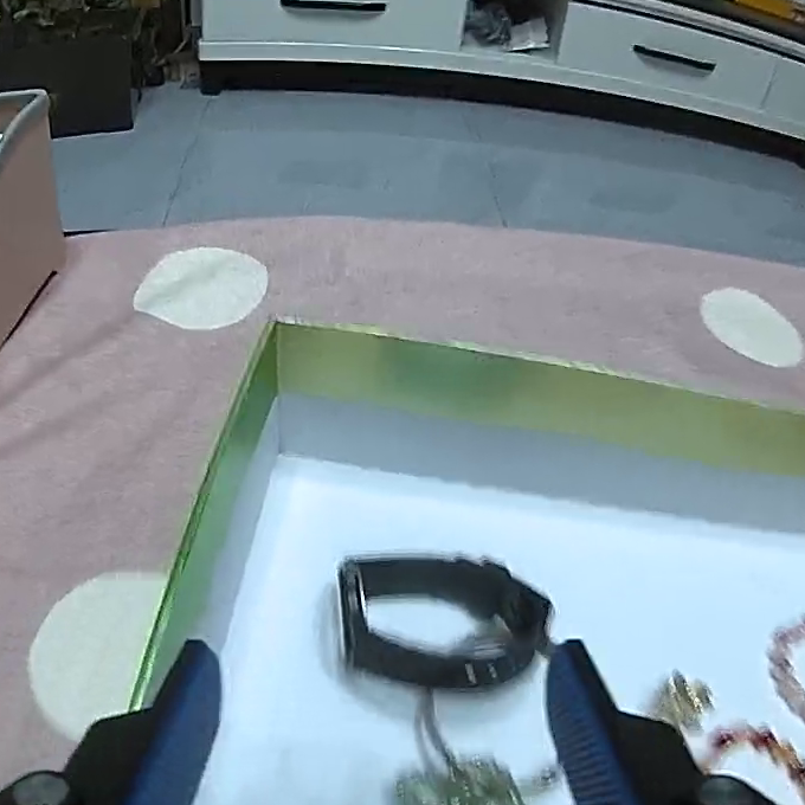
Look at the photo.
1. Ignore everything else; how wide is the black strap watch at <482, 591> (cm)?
6.8 centimeters
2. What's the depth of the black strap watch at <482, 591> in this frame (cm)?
24.8 centimeters
